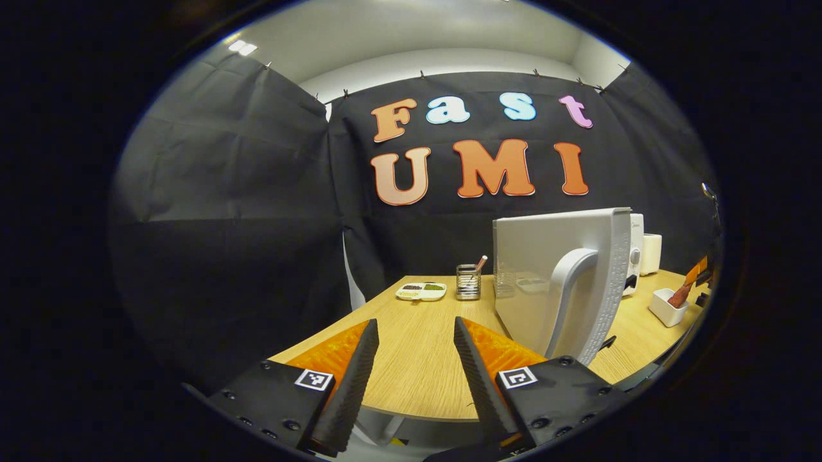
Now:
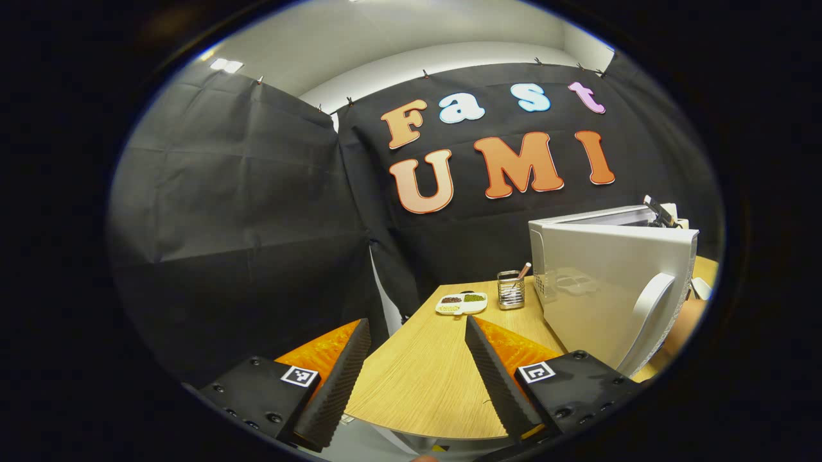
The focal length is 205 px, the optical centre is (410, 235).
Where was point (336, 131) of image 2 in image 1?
[328, 120]
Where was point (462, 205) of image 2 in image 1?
[434, 201]
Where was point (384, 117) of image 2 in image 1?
[374, 111]
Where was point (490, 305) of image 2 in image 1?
[448, 295]
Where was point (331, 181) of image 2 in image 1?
[315, 167]
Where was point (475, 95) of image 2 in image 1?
[464, 99]
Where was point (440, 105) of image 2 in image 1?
[428, 106]
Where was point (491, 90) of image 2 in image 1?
[480, 96]
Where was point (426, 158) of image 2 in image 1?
[407, 153]
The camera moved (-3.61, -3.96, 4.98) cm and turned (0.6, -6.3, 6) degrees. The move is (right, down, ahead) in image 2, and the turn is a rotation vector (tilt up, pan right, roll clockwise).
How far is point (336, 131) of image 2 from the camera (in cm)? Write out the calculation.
In image 1: (328, 120)
Lens distortion: too large to triangulate
Estimated depth ≈ 115.2 cm
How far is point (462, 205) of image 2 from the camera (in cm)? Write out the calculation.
In image 1: (434, 201)
Lens distortion: small
Without the rotation = (434, 201) rotated by (-0.6, 6.3, -6) degrees = (453, 199)
Shift in x = 453 − 462 = -9 px, too small to triangulate
Estimated depth ≈ 90.4 cm
